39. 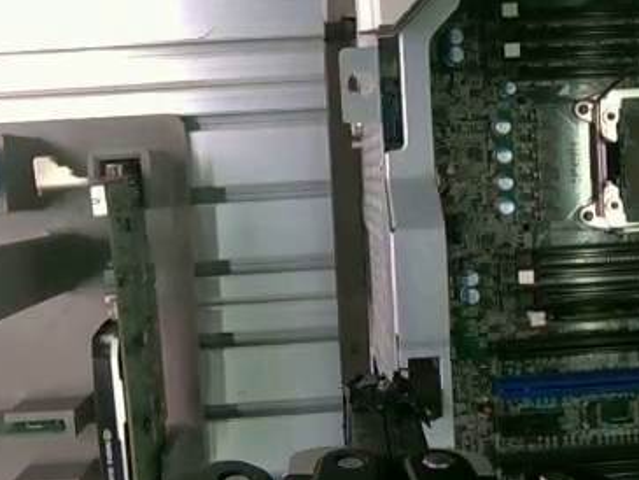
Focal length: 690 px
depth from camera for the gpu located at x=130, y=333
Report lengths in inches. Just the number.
12.3

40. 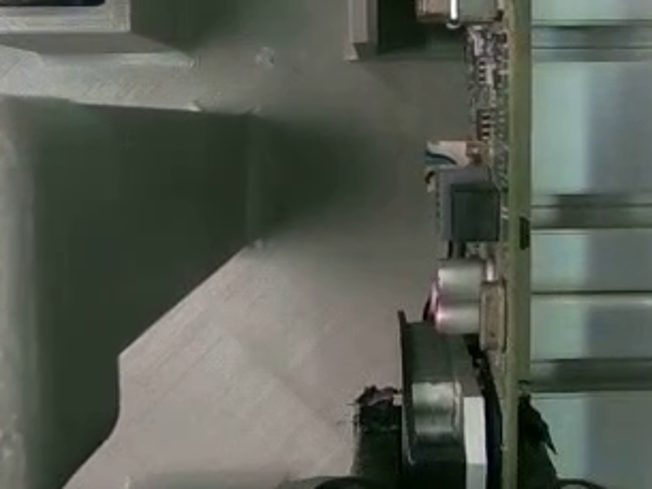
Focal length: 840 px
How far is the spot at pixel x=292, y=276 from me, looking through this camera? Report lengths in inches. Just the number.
7.8

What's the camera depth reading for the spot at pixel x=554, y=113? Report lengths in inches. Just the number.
7.6

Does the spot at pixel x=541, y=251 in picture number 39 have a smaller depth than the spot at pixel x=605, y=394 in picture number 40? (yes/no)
no

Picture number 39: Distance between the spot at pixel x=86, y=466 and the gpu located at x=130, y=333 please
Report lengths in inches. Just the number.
4.3

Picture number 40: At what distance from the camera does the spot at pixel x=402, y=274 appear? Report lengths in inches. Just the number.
7.7

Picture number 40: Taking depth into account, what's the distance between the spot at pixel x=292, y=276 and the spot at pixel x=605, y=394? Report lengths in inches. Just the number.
3.2

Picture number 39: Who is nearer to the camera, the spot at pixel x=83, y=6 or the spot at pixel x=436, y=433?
spot at pixel x=436, y=433

